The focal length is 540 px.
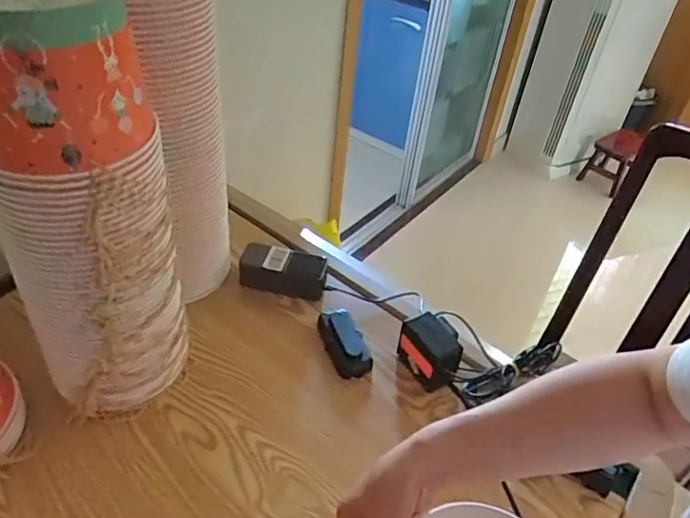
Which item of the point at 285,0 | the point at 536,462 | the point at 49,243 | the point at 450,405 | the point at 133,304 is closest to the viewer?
the point at 536,462

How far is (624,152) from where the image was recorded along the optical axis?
242.7 cm

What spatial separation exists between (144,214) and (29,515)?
328 mm

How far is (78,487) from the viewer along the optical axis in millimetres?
597

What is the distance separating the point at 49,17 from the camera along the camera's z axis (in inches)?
15.03

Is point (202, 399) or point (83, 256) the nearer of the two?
point (83, 256)

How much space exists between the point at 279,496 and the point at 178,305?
0.24 meters

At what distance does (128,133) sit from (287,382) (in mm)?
390

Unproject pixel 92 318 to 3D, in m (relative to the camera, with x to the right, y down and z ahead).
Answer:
(-0.256, 0.059, 0.562)

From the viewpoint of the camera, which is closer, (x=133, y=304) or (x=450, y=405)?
(x=133, y=304)

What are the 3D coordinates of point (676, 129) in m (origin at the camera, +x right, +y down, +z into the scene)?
(0.617, -0.243, 0.982)

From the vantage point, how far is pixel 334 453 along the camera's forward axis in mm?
657

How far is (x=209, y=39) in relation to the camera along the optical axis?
59.6cm

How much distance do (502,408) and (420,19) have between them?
2.10 m

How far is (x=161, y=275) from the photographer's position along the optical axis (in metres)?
0.60

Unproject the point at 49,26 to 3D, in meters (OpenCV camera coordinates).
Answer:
(-0.215, -0.170, 0.387)

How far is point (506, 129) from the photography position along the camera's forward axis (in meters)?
2.63

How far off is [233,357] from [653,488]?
1.796 feet

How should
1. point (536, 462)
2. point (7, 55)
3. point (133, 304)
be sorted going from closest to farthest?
point (7, 55) < point (536, 462) < point (133, 304)

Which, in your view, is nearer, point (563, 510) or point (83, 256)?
point (83, 256)

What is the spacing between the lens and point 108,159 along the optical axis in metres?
0.46

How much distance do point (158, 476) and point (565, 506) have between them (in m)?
0.46

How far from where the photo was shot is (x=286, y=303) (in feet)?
2.73
